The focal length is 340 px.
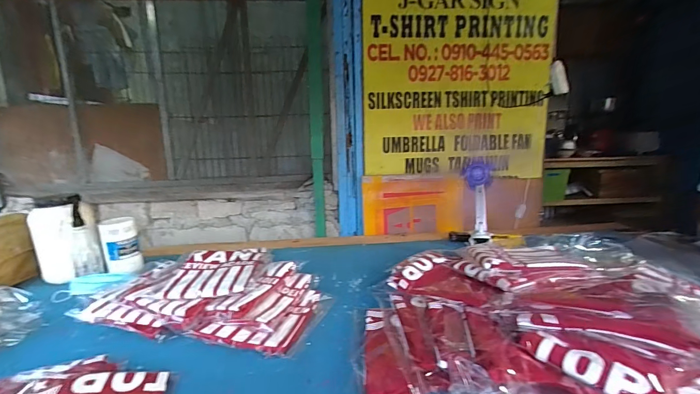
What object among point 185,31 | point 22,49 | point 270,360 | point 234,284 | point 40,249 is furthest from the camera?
point 22,49

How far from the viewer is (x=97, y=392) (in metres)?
0.537

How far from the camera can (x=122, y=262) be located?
1070mm

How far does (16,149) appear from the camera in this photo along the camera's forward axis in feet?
4.762

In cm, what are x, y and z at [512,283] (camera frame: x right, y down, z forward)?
(34.0, 18.2, 71.7)

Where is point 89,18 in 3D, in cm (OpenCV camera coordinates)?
(-104.2, -71.1, 136.6)

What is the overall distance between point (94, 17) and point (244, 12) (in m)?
0.592

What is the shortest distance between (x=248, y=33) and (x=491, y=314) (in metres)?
1.383

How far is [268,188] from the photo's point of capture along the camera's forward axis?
149.4 cm

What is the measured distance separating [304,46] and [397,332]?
1195 mm

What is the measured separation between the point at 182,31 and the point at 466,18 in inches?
45.96

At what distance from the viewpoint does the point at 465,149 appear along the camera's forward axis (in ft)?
4.890

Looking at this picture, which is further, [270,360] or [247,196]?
[247,196]

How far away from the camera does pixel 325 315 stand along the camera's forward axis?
2.653ft

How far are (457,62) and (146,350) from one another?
1410 millimetres

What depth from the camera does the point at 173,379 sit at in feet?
1.964

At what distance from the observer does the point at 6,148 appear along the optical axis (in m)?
1.442

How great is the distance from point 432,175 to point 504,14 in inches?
27.75

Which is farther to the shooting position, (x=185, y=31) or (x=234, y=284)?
(x=185, y=31)

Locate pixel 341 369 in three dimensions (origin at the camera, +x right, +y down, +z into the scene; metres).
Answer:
(-0.014, 0.309, 0.611)

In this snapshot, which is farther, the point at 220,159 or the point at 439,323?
the point at 220,159

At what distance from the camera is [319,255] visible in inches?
47.11

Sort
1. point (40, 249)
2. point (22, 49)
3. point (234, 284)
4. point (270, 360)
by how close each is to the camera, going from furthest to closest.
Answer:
point (22, 49)
point (40, 249)
point (234, 284)
point (270, 360)
